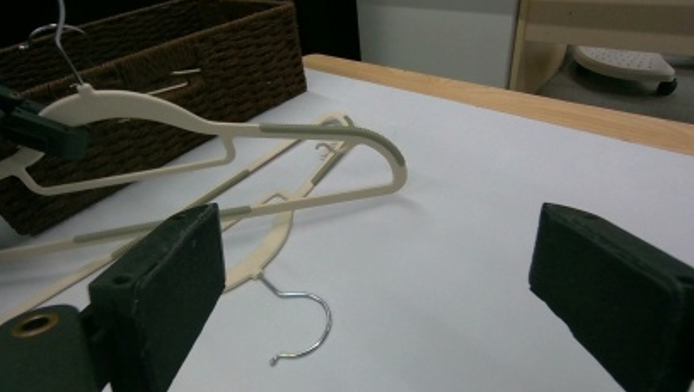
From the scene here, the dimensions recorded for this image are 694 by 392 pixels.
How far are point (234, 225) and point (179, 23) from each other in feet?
1.491

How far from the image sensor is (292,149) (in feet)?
1.372

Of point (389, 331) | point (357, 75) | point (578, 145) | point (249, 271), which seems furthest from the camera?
point (357, 75)

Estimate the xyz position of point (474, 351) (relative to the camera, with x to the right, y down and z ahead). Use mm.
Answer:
(74, 91, 214)

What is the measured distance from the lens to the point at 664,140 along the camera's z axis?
365 mm

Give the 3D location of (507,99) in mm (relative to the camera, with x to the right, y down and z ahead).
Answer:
(202, -122, 468)

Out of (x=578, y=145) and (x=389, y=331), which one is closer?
(x=389, y=331)

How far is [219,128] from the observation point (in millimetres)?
280

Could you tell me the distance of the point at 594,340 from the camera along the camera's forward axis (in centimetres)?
7.7

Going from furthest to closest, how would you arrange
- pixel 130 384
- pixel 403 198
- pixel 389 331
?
pixel 403 198
pixel 389 331
pixel 130 384

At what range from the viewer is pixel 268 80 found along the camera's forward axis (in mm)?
484

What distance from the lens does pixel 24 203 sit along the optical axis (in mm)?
337

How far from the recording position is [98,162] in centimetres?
37.0

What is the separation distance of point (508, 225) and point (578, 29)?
4.156 ft

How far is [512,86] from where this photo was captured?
1.446 meters

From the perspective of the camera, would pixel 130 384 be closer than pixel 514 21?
Yes

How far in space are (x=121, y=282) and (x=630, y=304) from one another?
3.56 inches

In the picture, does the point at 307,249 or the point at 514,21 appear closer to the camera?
the point at 307,249

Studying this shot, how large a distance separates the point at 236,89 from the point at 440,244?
12.56 inches

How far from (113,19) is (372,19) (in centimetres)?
132.3

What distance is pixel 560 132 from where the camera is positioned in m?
0.370

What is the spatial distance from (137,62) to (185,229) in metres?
0.362

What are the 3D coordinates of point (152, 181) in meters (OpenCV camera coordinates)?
(-0.215, -0.016, 0.405)
